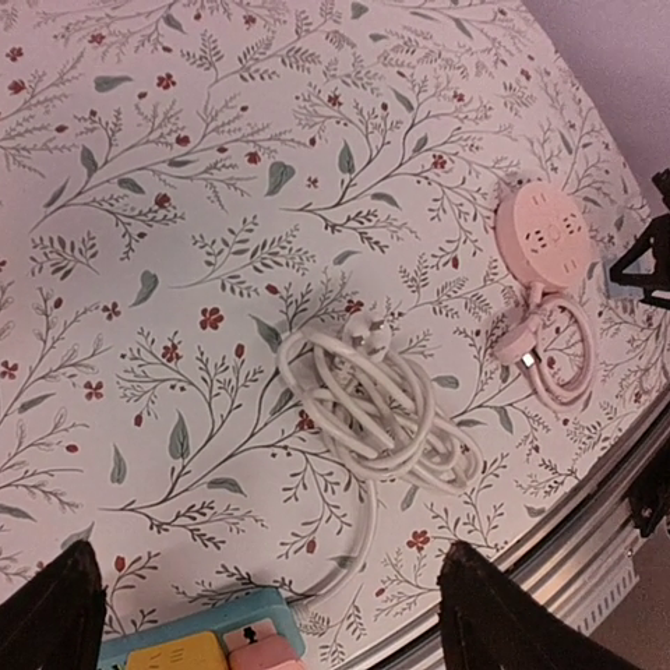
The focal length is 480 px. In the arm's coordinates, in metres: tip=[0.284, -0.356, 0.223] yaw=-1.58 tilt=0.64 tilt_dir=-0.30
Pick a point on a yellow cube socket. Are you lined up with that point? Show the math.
Yellow cube socket: pixel (197, 652)
Spot straight below the gripper: (201, 464)
Gap right in the picture ≈ -0.007 m
Gap up in the picture ≈ -0.110 m
Picture right, in the arm's axes = (cos(yaw), sin(yaw)) = (cos(-1.58), sin(-1.58)) = (-0.009, -1.000)
Picture up, in the arm's axes = (-sin(yaw), cos(yaw)) = (1.000, -0.009)
Move = gap right × picture right + gap up × picture up = -0.007 × (-0.009, -1.000) + (-0.110) × (1.000, -0.009) = (-0.110, 0.008) m
Target = tip + move = (0.284, -0.356) + (-0.110, 0.008) = (0.174, -0.348) m
Distance to move = √((-0.110)² + 0.008²) = 0.110 m
Lined up (within 0.02 m)? 0.110 ≥ 0.02, so no
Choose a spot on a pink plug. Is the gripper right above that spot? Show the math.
Pink plug: pixel (271, 652)
Spot straight below the gripper: (201, 464)
Gap right in the picture ≈ 0.037 m
Gap up in the picture ≈ -0.115 m
Picture right, in the arm's axes = (cos(yaw), sin(yaw)) = (cos(-1.58), sin(-1.58)) = (-0.009, -1.000)
Picture up, in the arm's axes = (-sin(yaw), cos(yaw)) = (1.000, -0.009)
Move = gap right × picture right + gap up × picture up = 0.037 × (-0.009, -1.000) + (-0.115) × (1.000, -0.009) = (-0.115, -0.036) m
Target = tip + move = (0.284, -0.356) + (-0.115, -0.036) = (0.169, -0.392) m
Distance to move = √((-0.115)² + (-0.036)²) = 0.121 m
Lined up (within 0.02 m)? 0.121 ≥ 0.02, so no
